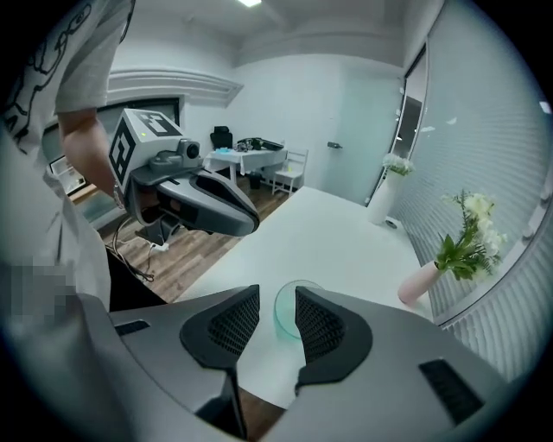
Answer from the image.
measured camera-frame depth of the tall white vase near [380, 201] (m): 0.453
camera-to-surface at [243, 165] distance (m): 1.418
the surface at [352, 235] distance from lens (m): 0.427
